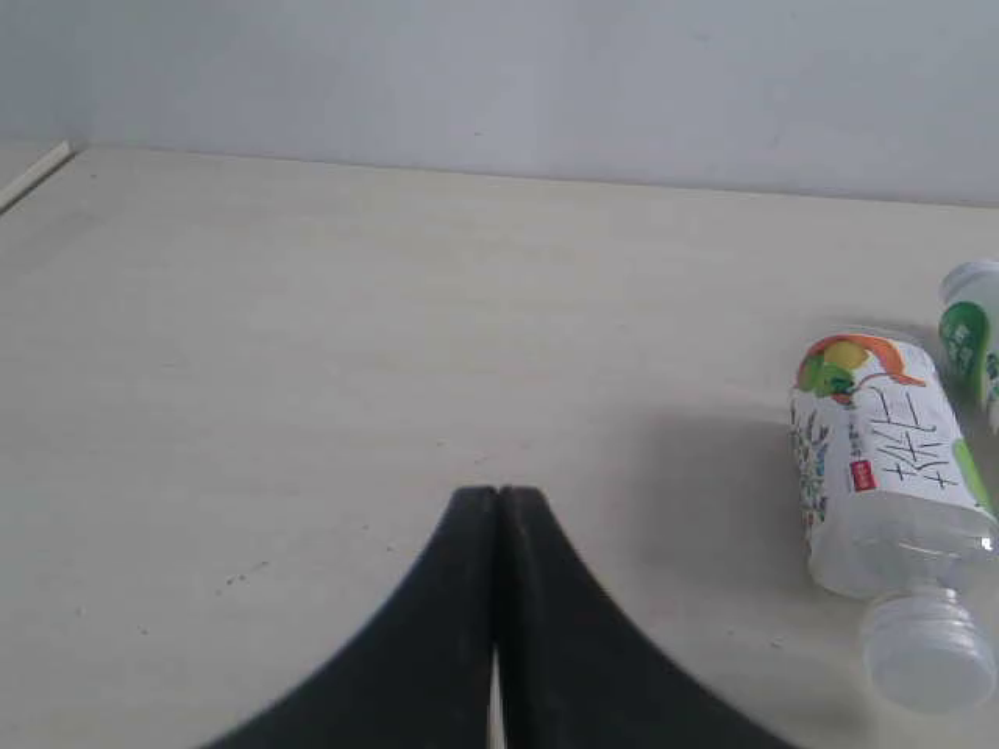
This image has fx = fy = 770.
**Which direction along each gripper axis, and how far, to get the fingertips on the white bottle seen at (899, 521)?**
147 millimeters right, 91 millimeters down and 143 millimeters forward

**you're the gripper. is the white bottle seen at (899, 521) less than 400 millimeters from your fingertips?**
yes

